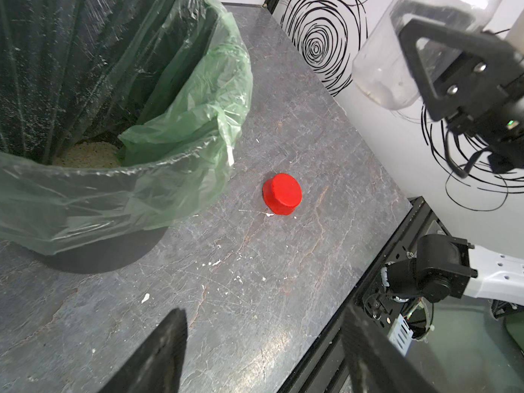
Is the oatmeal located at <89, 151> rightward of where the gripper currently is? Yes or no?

No

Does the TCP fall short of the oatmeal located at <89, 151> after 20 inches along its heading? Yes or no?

No

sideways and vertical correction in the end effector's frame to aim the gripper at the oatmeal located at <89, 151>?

Left: 8.8 inches; down: 1.3 inches

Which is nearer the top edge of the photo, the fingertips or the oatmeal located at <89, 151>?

The oatmeal located at <89, 151>

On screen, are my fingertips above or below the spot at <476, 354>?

Above

